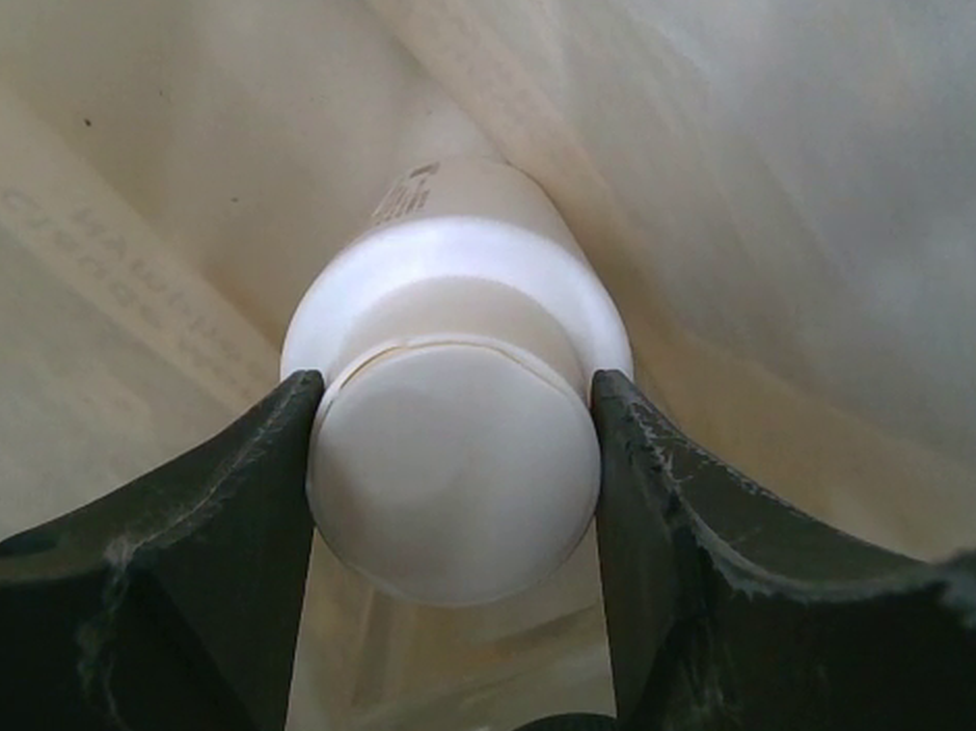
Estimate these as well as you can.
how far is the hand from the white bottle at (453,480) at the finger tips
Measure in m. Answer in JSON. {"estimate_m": 0.026}
